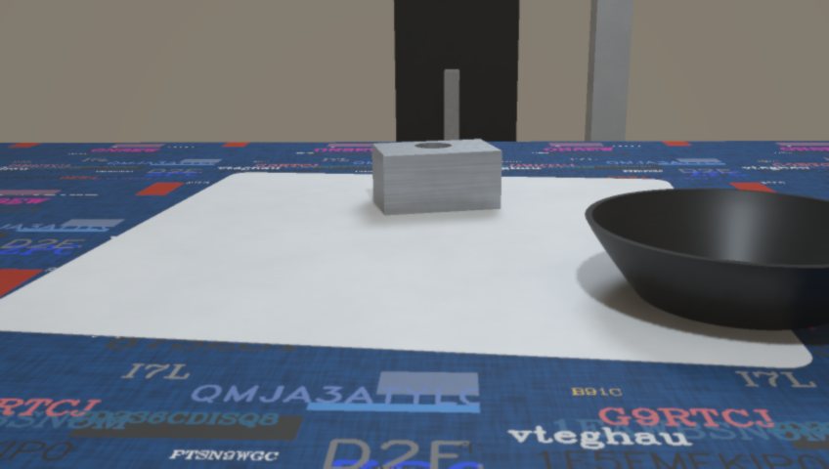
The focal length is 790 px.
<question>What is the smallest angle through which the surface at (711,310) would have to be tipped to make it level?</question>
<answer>53°.</answer>
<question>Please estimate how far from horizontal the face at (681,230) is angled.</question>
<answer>54°.</answer>
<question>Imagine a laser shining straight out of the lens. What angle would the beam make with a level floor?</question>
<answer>15°.</answer>
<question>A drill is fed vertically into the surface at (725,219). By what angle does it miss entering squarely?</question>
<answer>55°.</answer>
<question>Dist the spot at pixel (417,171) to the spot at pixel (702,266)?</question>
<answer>22.4 centimeters.</answer>
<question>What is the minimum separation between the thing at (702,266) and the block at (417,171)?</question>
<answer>11.5 centimeters.</answer>
